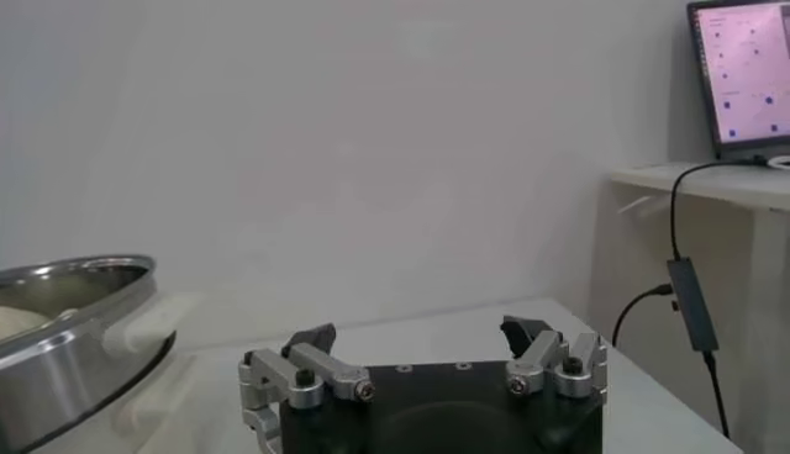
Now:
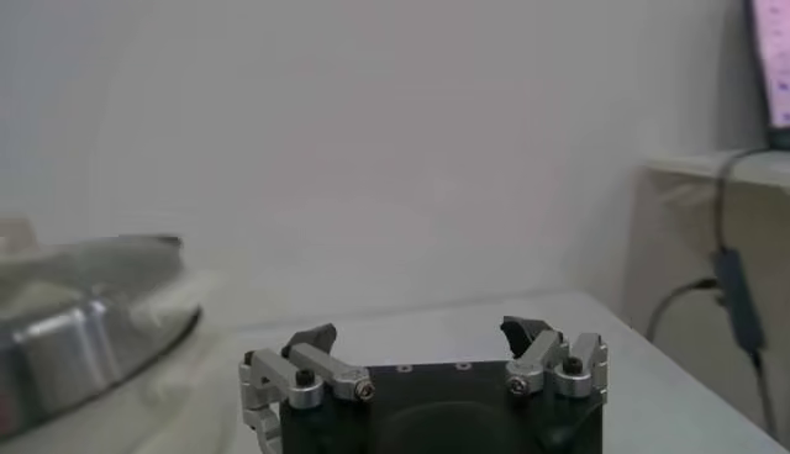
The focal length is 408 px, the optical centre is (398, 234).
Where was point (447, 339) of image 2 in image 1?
[422, 351]
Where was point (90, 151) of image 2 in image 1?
[52, 166]
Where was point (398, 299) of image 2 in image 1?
[373, 311]
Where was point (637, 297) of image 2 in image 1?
[602, 304]
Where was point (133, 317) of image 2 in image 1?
[106, 344]
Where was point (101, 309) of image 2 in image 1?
[72, 337]
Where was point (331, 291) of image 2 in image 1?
[306, 305]
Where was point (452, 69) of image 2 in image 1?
[423, 86]
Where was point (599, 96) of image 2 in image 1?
[563, 113]
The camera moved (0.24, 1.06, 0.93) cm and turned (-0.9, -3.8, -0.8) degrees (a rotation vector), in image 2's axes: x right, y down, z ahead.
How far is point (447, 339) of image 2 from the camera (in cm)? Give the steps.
In image 1: (422, 351)
Lens distortion: small
With the camera's turn undone = (422, 351) rotated by (0.9, 3.8, 0.8) degrees = (448, 345)
Shift in y = 345 - 339 = 6 px, too small to triangulate
Depth ≈ 60.0 cm
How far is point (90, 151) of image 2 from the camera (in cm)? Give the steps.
In image 1: (52, 166)
Lens distortion: small
With the camera's turn undone = (52, 166) rotated by (0.9, 3.8, 0.8) degrees = (96, 159)
Shift in y = 159 - 151 = 8 px, too small to triangulate
Depth ≈ 62.0 cm
